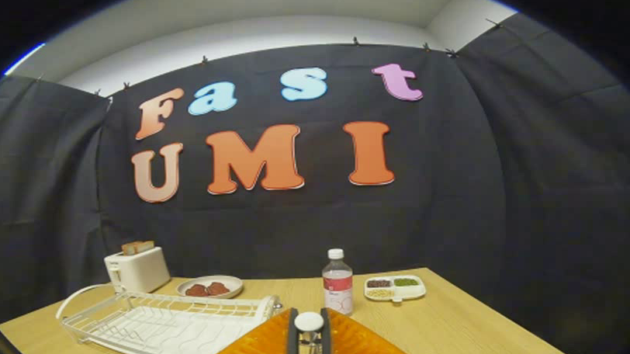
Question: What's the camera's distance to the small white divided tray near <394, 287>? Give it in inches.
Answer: 22.6in

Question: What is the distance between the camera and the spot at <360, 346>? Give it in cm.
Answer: 8.0cm

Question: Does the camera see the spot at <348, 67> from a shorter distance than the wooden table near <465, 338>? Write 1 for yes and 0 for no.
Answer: 0

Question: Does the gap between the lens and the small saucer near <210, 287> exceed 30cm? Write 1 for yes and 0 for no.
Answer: 1

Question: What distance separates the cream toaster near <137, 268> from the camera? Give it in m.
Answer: 0.546m

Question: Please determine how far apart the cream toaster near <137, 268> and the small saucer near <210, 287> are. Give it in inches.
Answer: 9.2in

